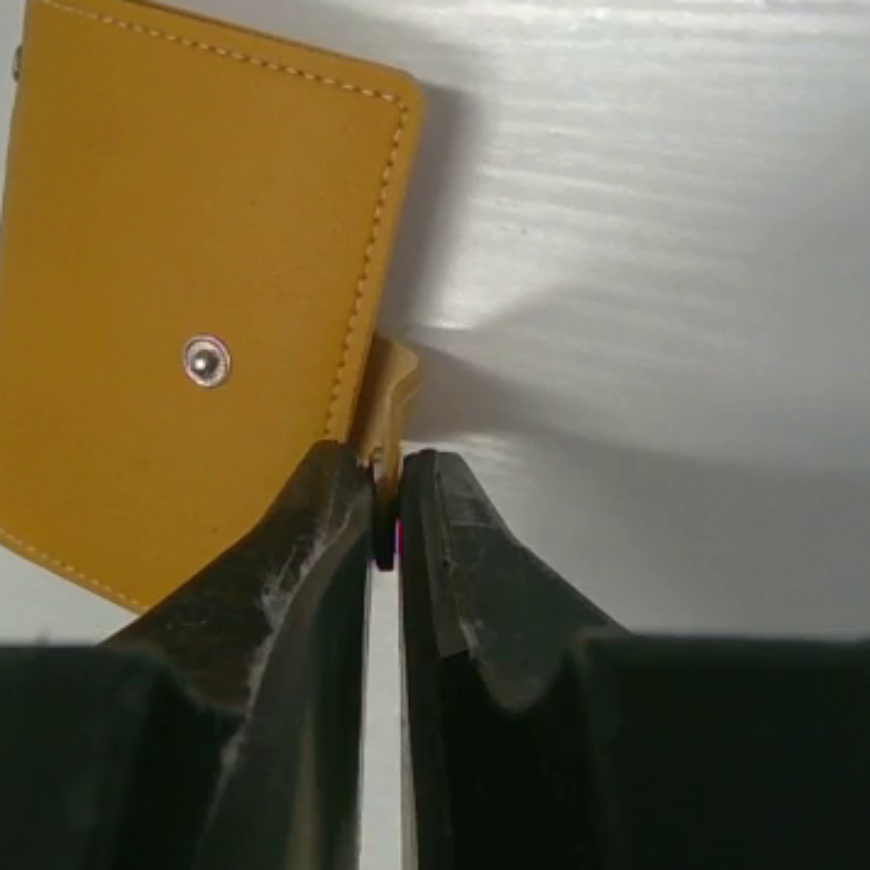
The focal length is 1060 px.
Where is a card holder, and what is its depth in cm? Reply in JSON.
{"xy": [216, 142], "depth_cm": 16.7}
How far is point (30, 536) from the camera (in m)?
0.193
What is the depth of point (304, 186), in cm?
16.4
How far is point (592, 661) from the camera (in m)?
0.039
